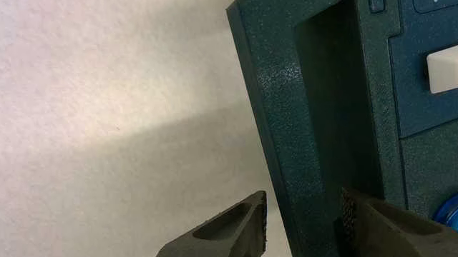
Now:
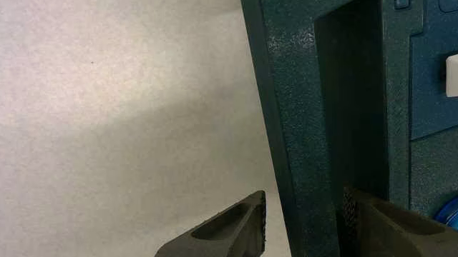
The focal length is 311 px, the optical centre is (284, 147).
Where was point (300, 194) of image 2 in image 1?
moved
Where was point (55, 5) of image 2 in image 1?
[89, 91]
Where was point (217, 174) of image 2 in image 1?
hidden
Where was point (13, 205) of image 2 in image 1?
out of view
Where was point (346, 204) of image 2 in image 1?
on the gripper
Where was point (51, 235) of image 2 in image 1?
out of view
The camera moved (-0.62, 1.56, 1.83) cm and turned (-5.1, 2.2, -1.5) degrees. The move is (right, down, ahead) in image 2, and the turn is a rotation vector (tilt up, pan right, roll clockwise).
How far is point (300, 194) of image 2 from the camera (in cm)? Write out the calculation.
In image 1: it moved, so can't triangulate
Estimated depth ≈ 10.9 cm
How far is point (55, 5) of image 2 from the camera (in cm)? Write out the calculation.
In image 1: (89, 91)
Lens distortion: small
With the camera's turn undone = (89, 91) rotated by (5.1, -2.2, 1.5) degrees = (69, 54)
Shift in y = 54 - 5 = 49 px
Pixels from centre = 54 - 147 = -93 px
Depth = (focal length · move down - pixels from centre · move ahead) / shift = (311 · 1.56 - (-93) · 1.83) / 49 = (485.16 - (-170.19)) / 49 = 655.35 / 49 = 13.4 cm
